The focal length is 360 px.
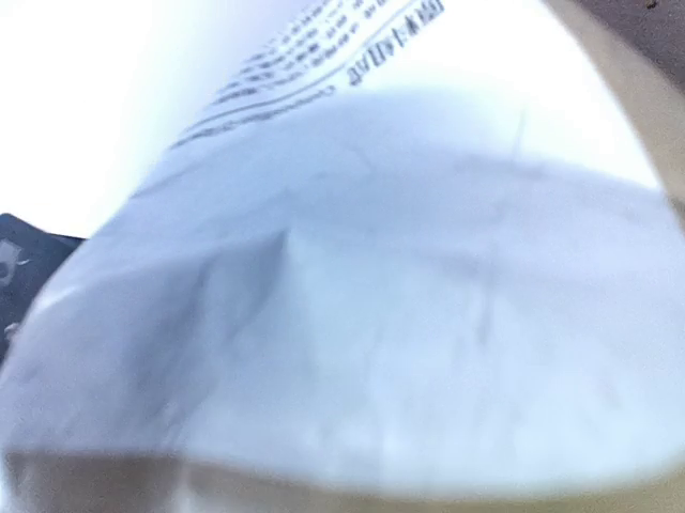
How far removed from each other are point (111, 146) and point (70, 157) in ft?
0.287

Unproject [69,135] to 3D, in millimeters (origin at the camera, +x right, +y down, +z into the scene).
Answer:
(-472, -202, 465)

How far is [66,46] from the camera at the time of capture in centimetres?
39.6

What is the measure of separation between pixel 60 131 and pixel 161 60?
0.217 m

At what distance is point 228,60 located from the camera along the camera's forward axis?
0.497m

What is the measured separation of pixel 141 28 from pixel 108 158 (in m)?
0.224

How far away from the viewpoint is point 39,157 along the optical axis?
0.465 metres

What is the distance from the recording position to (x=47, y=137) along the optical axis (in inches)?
17.83

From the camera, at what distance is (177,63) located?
1.553 feet

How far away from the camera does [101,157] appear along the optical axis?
1.655 feet

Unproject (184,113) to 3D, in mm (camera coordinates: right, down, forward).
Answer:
(-265, -227, 518)

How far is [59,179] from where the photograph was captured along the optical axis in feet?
1.631

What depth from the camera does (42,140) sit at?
45.2 cm

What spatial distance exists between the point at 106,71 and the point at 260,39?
0.258 meters

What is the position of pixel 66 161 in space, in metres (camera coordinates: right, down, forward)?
(-0.489, -0.161, 0.486)

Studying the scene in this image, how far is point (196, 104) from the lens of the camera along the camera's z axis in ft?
1.699
